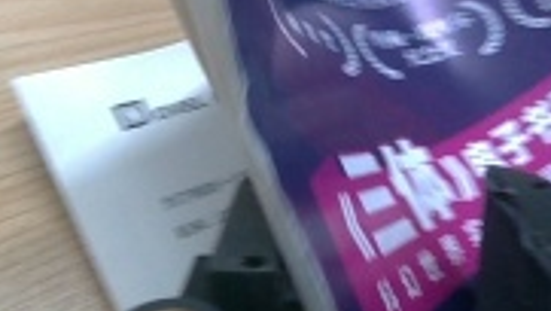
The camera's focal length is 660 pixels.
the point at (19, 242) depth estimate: 13.0 centimeters
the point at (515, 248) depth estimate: 8.3 centimeters
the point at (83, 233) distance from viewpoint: 13.3 centimeters
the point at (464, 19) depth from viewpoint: 14.7 centimeters
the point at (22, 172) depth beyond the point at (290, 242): 5.0 centimeters
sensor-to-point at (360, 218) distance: 11.5 centimeters
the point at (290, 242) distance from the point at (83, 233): 5.9 centimeters
